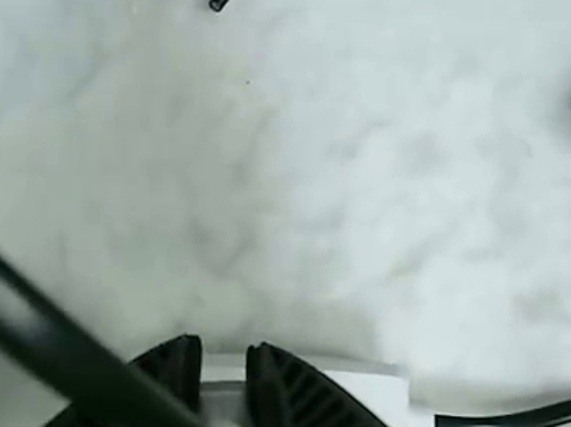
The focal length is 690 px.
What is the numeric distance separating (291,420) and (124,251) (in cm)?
6.7

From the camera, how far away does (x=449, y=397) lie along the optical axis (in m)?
0.166

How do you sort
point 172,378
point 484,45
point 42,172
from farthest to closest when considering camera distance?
point 484,45 > point 42,172 > point 172,378

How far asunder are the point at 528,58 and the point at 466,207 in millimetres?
42

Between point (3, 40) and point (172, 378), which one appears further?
point (3, 40)

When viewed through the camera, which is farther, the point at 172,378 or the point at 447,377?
the point at 447,377

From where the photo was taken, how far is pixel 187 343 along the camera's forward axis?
128mm

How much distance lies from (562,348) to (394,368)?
0.044m

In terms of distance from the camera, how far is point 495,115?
179mm

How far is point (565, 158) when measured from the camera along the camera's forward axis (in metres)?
0.181

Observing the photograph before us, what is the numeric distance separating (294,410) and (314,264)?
5.8cm

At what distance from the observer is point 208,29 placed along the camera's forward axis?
171 mm

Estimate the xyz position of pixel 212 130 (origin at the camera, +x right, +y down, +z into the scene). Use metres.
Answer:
(-0.018, -0.020, 0.167)

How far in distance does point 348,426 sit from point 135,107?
9.4cm

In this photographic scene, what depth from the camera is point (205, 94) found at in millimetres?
168

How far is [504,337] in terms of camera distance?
171 millimetres

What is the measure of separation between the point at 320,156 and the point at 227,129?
24 mm

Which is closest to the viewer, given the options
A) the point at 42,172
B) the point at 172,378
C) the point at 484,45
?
the point at 172,378

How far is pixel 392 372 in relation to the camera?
162 mm

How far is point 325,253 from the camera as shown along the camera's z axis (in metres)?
0.167

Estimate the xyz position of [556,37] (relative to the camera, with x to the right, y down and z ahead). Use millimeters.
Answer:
(69, -45, 185)

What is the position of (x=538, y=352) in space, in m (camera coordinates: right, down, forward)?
(0.063, 0.035, 0.171)

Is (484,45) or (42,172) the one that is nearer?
(42,172)
